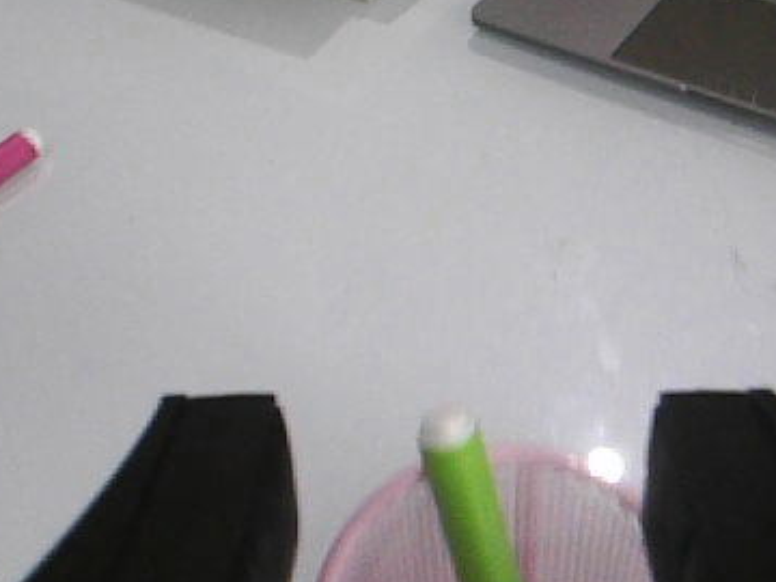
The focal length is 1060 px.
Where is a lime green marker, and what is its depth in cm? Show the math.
Location: (458, 468)
Edges: (458, 572), (514, 556)
Size in the image = √((514 - 458)² + (572 - 556)²) = 58 px
Actual size ≈ 1.4 cm
Distance from the camera = focal length · actual size / size in the image = 1060 · 1.4 / 58 = 25.6 cm
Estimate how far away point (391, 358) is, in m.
0.414
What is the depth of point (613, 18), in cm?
55.6
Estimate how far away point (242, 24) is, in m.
0.583
